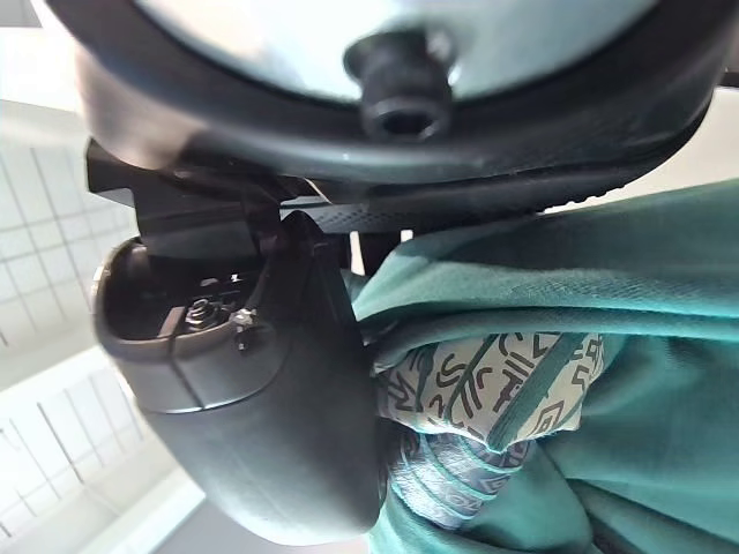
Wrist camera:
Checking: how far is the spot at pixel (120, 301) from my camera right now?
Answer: approx. 60 mm
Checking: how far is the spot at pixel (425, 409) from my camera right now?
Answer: approx. 76 mm
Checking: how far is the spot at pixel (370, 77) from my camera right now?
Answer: approx. 44 mm
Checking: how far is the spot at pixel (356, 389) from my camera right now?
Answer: approx. 75 mm
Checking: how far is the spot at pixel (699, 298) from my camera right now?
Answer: approx. 63 mm
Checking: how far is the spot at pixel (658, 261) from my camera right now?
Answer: approx. 68 mm
